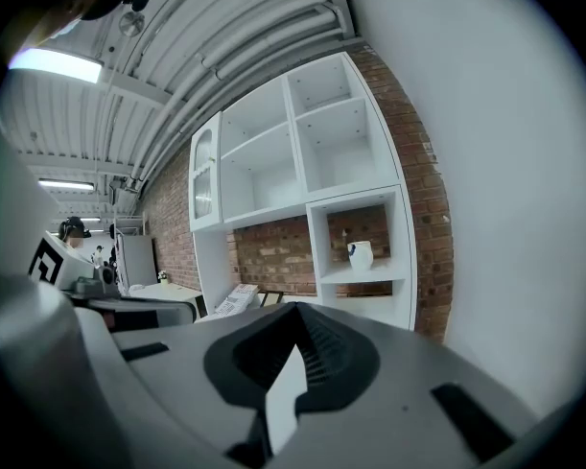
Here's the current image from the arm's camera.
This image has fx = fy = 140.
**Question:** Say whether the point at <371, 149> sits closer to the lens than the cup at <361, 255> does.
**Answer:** no

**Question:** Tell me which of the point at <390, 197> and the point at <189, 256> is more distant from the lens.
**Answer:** the point at <189, 256>

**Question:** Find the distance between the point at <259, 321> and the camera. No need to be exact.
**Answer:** roughly 8 centimeters

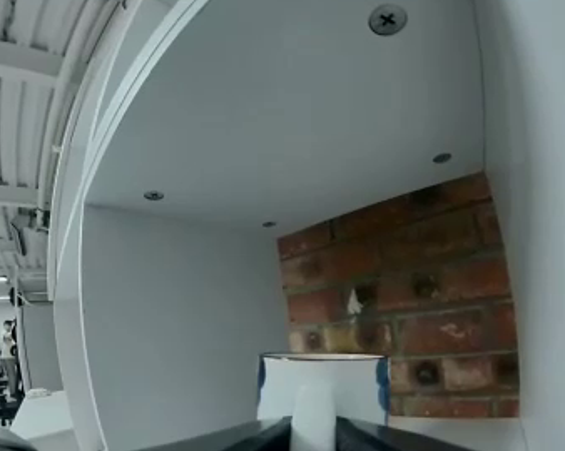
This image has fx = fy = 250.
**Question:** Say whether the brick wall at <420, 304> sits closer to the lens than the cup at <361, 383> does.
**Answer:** no

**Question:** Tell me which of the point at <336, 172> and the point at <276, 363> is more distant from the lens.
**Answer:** the point at <336, 172>

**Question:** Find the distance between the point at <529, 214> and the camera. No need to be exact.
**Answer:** roughly 10 centimeters

